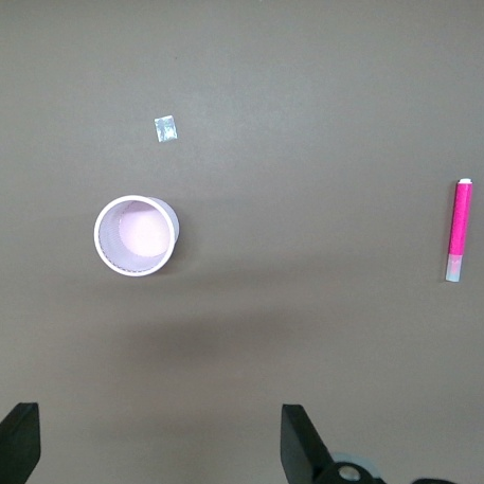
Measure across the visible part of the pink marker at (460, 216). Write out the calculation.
True span ~ 13.1 cm
Opposite edges: (453, 281), (465, 179)
Span in the image = sqrt((465 - 453)**2 + (281 - 179)**2) = 103 px
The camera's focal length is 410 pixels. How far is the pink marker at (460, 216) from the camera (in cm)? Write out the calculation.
Depth = focal length * true span / span in the image = 410 * 13.1 / 103 = 52.1 cm
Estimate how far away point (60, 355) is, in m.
0.59
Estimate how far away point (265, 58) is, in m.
0.50
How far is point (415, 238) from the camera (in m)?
0.53
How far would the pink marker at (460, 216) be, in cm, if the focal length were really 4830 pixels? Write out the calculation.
Depth = focal length * true span / span in the image = 4830 * 13.1 / 103 = 614.3 cm
